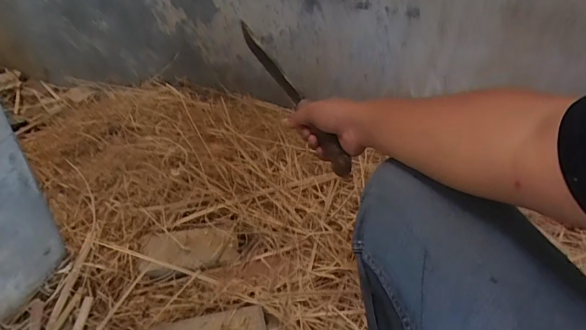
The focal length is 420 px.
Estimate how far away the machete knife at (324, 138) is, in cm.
64.4
